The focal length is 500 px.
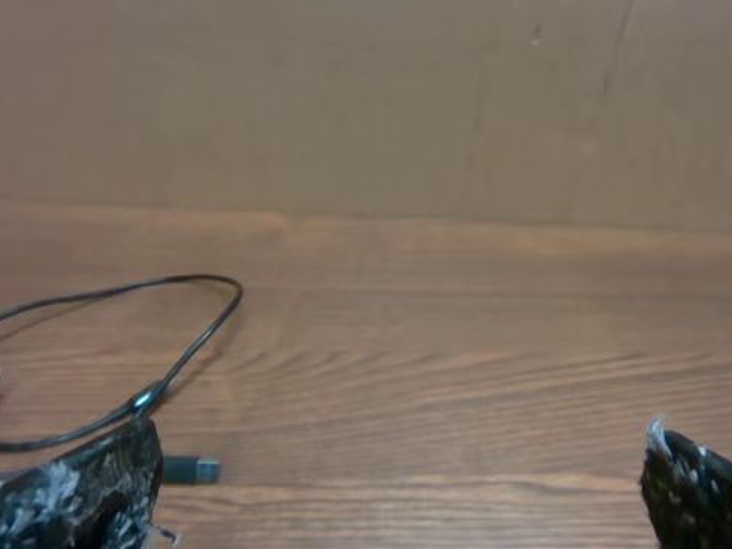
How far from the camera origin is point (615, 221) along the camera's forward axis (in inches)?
25.59

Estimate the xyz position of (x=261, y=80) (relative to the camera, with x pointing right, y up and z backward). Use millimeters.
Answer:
(-112, 211, -549)

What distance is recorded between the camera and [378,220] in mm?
624

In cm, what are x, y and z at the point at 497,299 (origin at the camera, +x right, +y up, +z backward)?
(13.4, -2.5, -49.2)

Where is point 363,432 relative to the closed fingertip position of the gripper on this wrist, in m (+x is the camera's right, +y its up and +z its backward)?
(-0.009, -0.077, -0.254)

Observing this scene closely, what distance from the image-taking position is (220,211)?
0.618m

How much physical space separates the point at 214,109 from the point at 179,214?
0.426ft

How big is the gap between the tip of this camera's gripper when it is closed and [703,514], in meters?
0.051

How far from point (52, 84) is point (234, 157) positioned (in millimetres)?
192

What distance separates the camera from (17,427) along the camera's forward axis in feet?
1.124

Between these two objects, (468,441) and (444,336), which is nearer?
(468,441)

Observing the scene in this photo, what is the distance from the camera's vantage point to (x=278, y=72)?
1.788ft

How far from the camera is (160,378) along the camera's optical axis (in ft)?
1.261

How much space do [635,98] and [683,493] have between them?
608 millimetres

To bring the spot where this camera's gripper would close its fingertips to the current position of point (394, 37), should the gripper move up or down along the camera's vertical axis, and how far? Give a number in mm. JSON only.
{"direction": "up", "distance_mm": 287}

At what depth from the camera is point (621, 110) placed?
1.873ft

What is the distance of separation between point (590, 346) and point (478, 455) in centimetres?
17.3

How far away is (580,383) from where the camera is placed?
39.6 centimetres

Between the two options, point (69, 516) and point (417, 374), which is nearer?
point (69, 516)

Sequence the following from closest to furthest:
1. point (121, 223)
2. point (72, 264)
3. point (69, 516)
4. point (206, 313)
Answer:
point (69, 516)
point (206, 313)
point (72, 264)
point (121, 223)

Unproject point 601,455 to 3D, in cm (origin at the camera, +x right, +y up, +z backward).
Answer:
(16.8, -12.9, -33.7)

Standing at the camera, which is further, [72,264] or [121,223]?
[121,223]

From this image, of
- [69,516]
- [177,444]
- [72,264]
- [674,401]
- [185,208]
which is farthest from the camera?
[185,208]

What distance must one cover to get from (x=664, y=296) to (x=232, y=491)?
1.535 feet

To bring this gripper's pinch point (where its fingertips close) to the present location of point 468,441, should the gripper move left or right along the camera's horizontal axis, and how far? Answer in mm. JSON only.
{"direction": "right", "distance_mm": 66}

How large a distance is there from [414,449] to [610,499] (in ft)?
0.436

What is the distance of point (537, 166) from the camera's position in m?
0.606
